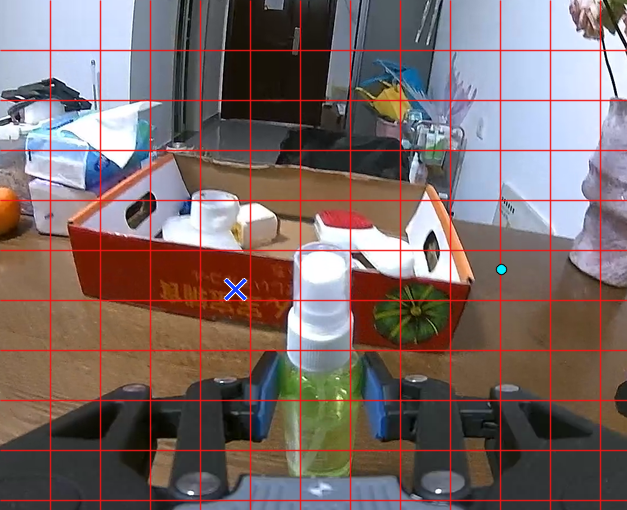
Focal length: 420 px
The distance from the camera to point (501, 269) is 465 mm.
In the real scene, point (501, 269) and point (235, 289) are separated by 323 mm, point to point.
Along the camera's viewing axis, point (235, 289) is 308 mm out.
